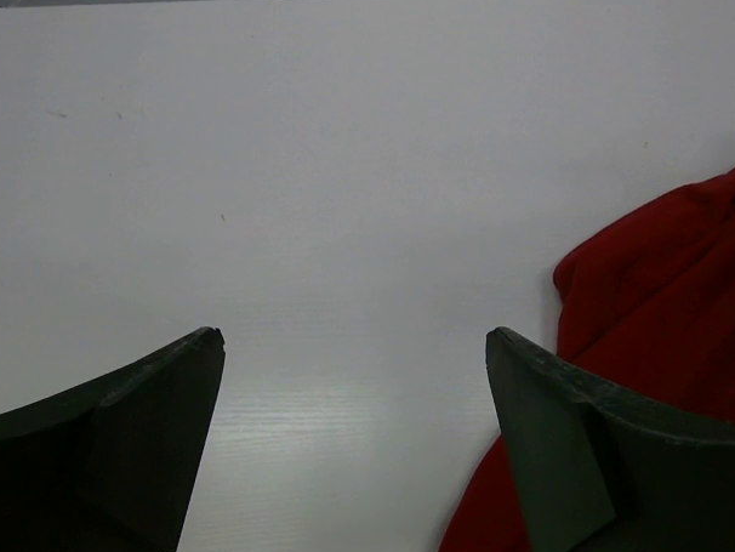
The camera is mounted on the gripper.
The spot at pixel (33, 535) appears at a camera distance of 6.9 cm.
Judging by eye, the spot at pixel (653, 80) is 43.2 cm from the camera.
Judging by eye, the spot at pixel (581, 347) is 33.0 cm from the camera.
Of the two, the spot at pixel (423, 193) and the spot at pixel (248, 471), the farther is the spot at pixel (423, 193).
